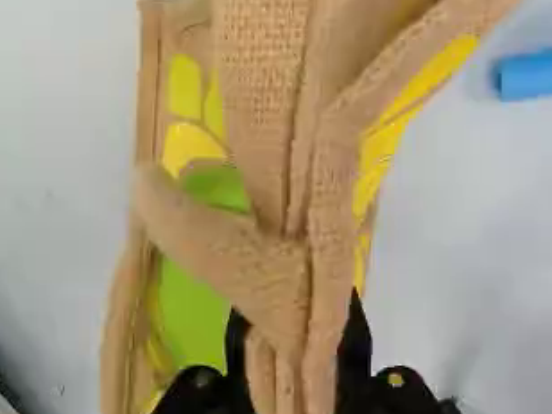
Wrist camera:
I want to know how far the point at x=92, y=395 is from the camera.
Answer: 640 mm.
How much more remote from the camera is the point at x=506, y=34 than the point at x=167, y=119?
Answer: 240 mm.
I need to know: is the point at x=379, y=327 nearer the camera than the point at x=99, y=94 is? Yes or no?
Answer: No.
Depth estimate for the point at x=122, y=183, please.
Answer: 569 mm.
I'd like to know the distance between the point at x=122, y=183 and the point at x=506, y=34.
Answer: 539 mm.
